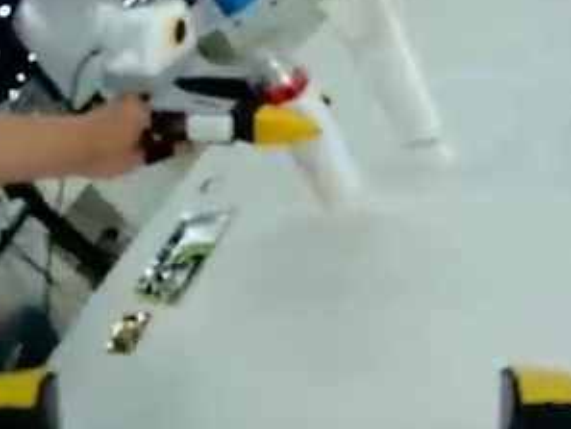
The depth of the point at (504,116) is 35.5 centimetres.
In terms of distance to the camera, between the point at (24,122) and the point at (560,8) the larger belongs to the point at (560,8).
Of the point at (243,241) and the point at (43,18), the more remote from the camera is the point at (43,18).
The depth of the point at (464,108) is 40.3 centimetres.
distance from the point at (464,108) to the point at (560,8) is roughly 27.4 centimetres
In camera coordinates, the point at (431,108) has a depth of 33.2 centimetres.
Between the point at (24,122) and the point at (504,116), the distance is 46.0 centimetres.
